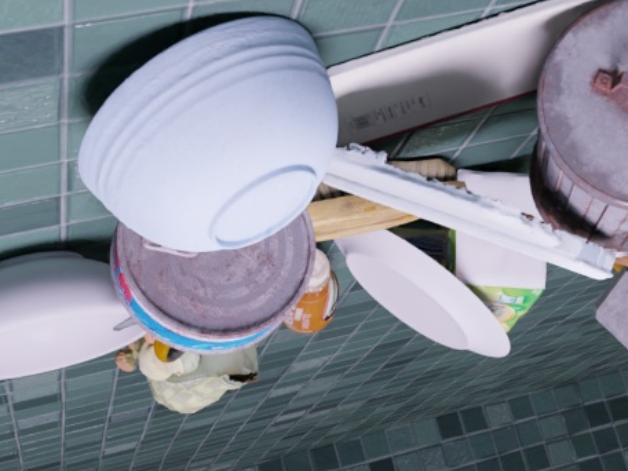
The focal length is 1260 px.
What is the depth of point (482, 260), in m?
1.057
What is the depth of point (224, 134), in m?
0.658
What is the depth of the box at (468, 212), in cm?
82.0
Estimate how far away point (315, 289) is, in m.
1.143
